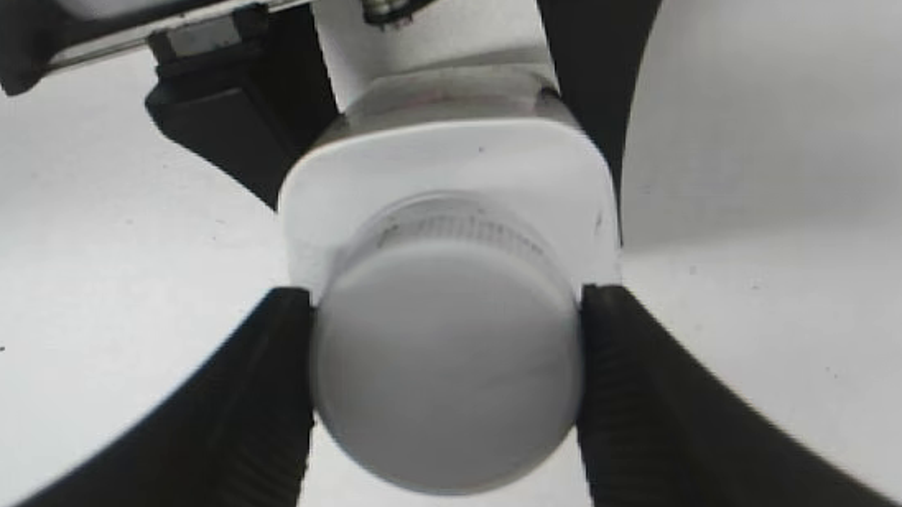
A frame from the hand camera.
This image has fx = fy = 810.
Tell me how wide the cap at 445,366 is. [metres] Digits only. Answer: 0.035
